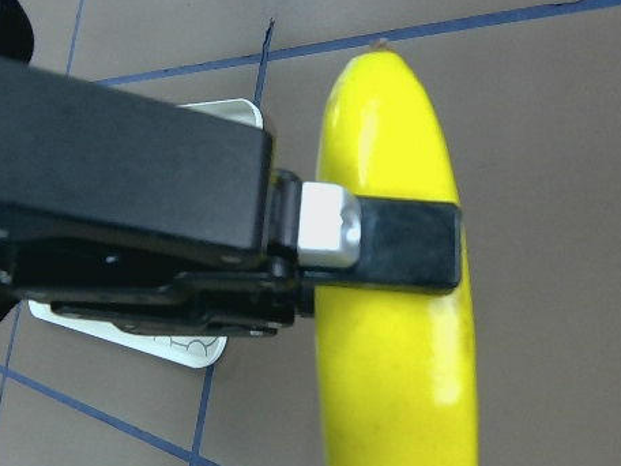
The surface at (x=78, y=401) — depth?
Approx. 29 inches

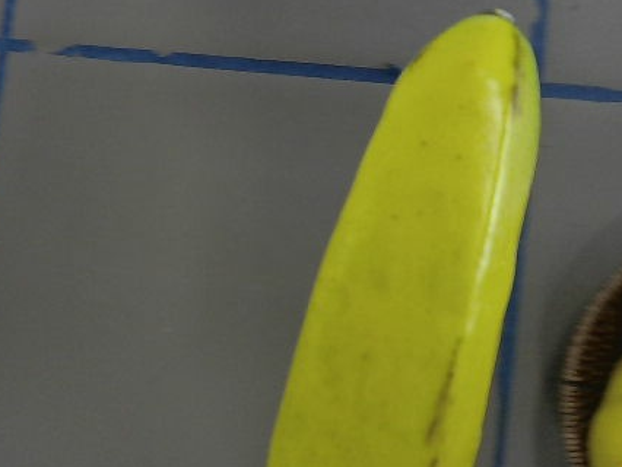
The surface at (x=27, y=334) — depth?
Approx. 20 inches

